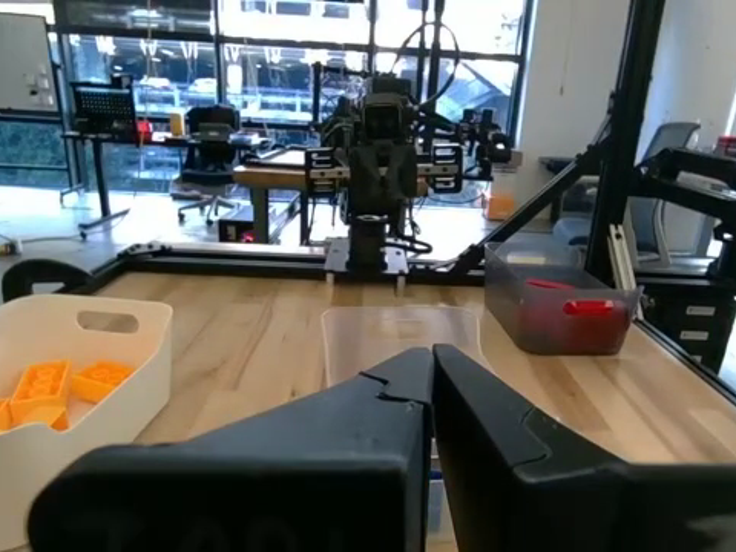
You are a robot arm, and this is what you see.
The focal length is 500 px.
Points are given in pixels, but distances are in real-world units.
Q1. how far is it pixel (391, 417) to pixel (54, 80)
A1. Around 5.10 meters.

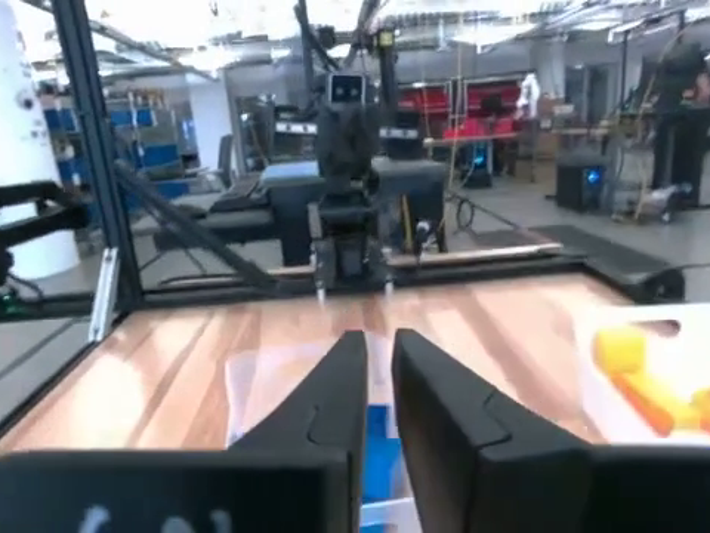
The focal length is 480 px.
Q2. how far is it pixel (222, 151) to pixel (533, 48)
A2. Around 3.29 meters.

